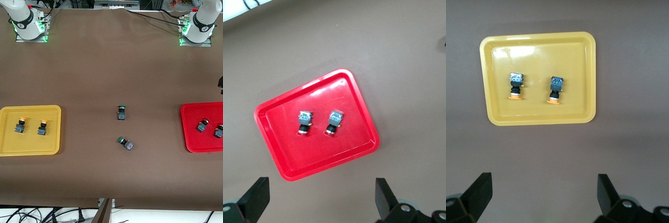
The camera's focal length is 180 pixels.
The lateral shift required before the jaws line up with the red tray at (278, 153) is 171mm to the left.
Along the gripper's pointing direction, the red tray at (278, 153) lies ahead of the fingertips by 403mm.
